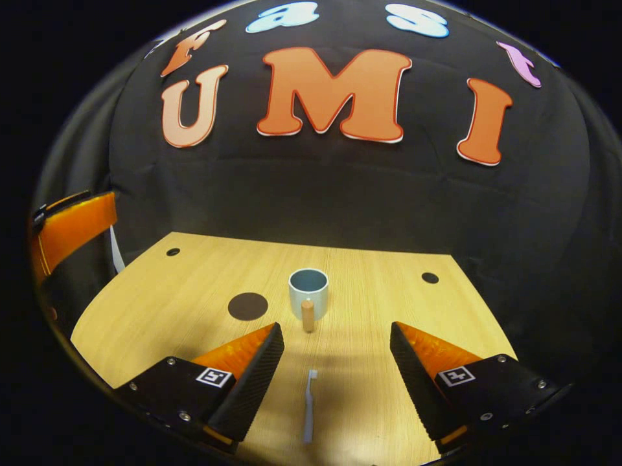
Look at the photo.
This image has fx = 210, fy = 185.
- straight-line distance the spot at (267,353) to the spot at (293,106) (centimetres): 58.8
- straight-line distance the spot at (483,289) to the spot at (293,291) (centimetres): 76.2
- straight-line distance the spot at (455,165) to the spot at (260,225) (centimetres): 64.9
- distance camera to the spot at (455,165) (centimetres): 45.3
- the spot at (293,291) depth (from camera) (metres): 0.352
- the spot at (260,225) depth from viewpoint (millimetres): 686
